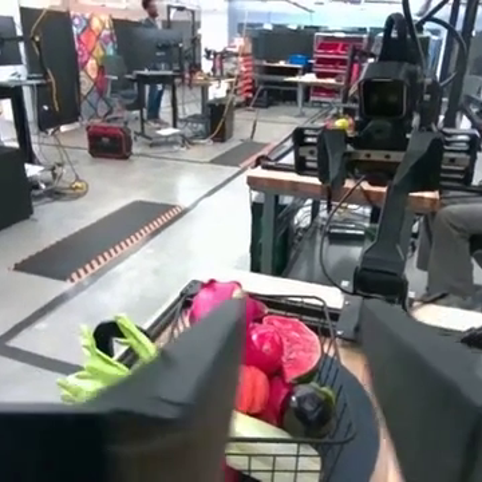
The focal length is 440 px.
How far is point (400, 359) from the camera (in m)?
0.08
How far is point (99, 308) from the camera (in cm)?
236.9
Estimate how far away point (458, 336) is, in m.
0.74
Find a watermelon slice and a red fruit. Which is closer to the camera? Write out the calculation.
Watermelon slice: at (301, 343), depth ~ 60.6 cm
Red fruit: at (263, 348), depth ~ 53.7 cm
Comparison: 53.7 < 60.6
Closer: red fruit
